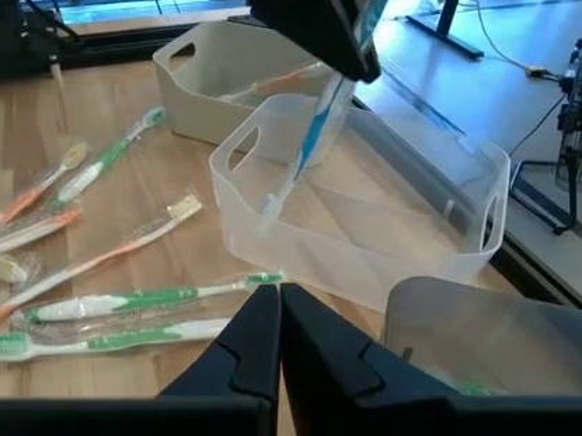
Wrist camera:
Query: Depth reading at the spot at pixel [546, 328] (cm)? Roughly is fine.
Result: It's roughly 26 centimeters from the lens.
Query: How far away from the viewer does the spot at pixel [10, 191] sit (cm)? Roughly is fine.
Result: The camera is 39 centimeters from the spot at pixel [10, 191].
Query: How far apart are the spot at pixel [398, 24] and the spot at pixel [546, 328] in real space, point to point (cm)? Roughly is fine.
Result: About 351 centimeters apart.
